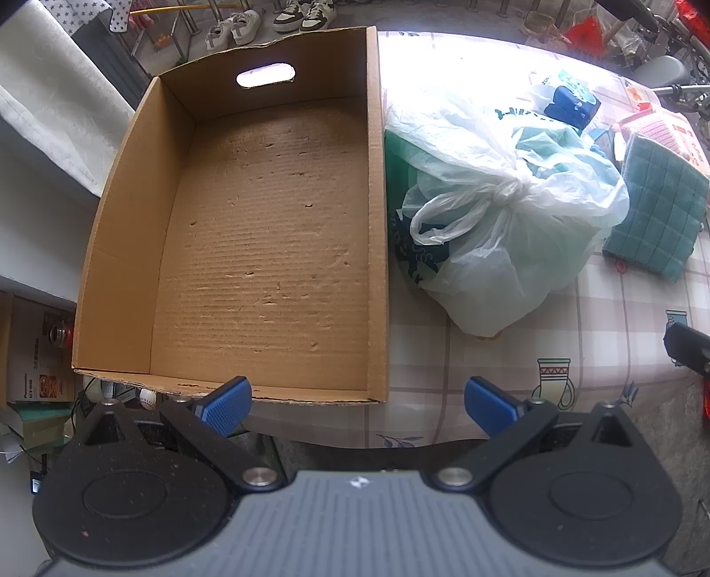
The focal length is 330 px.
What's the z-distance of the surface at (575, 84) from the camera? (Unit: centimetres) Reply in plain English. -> The camera sees the surface at (575, 84) at a depth of 29.8 centimeters.
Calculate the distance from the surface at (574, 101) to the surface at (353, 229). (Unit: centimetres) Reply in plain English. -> The surface at (574, 101) and the surface at (353, 229) sit about 32.1 centimeters from each other.
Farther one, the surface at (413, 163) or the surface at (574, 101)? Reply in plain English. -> Between the surface at (413, 163) and the surface at (574, 101), the object deeper in the scene is the surface at (574, 101).
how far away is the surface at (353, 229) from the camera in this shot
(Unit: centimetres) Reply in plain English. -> The surface at (353, 229) has a depth from the camera of 33.1 centimeters.
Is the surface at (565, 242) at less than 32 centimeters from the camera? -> yep
